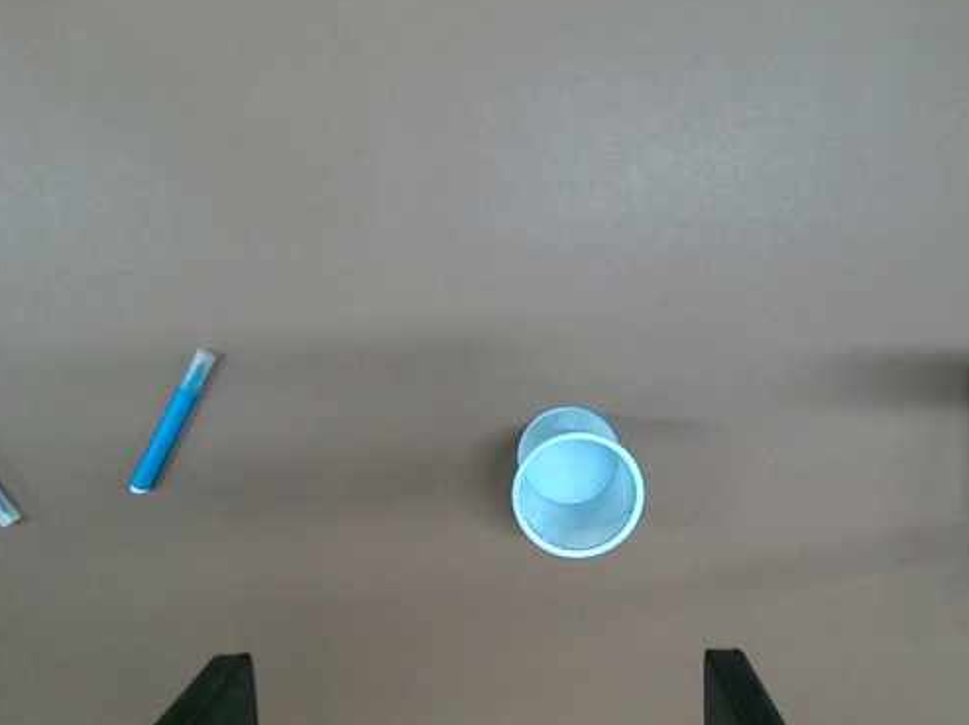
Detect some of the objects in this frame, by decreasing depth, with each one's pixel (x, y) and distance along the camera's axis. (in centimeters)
light blue cup: [576, 492]; 61.3 cm
blue marker: [177, 411]; 59.9 cm

